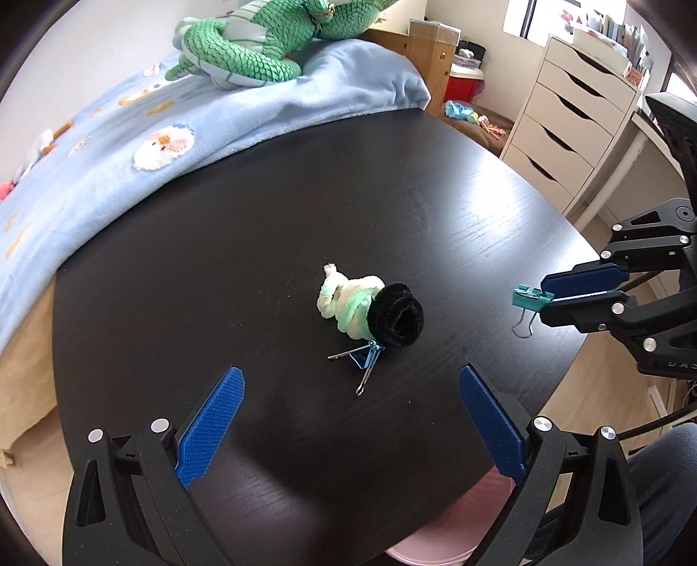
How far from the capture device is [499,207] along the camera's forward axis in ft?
0.799

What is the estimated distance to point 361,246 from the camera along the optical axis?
0.204 m

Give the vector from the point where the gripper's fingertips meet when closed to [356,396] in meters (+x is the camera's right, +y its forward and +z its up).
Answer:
(0.003, 0.020, -0.025)

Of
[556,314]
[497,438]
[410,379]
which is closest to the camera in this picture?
[497,438]

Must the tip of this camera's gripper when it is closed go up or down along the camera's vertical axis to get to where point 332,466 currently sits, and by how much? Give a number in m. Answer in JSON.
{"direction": "down", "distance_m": 0.062}

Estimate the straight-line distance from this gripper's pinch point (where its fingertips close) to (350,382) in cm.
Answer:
3.0

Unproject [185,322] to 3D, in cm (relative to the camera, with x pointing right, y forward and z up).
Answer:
(-11.9, 16.5, -2.0)

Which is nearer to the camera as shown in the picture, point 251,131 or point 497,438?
point 497,438

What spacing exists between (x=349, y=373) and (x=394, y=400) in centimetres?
3.2

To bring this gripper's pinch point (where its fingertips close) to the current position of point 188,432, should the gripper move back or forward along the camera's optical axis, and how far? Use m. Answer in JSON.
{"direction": "back", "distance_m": 0.066}

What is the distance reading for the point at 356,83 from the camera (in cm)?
31.0

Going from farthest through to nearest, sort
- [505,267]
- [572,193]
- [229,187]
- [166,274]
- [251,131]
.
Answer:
[572,193] → [251,131] → [229,187] → [505,267] → [166,274]

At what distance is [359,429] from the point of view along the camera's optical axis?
14.1cm

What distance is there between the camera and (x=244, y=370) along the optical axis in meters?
0.153

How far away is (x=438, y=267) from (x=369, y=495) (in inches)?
6.52

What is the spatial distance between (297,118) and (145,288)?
26.5cm

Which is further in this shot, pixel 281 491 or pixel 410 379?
pixel 410 379

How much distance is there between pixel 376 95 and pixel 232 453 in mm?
445

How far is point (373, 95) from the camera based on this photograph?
12.31 inches

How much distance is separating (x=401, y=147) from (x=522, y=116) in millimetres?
815

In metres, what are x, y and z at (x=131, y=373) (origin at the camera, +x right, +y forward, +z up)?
(-0.163, 0.141, -0.058)

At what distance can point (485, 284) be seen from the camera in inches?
7.63

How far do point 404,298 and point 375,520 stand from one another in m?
0.133

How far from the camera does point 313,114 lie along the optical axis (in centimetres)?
28.9

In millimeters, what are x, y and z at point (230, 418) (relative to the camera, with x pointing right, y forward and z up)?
(-49, 92, -50)

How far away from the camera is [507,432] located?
66 millimetres

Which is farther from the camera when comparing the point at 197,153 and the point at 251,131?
the point at 251,131
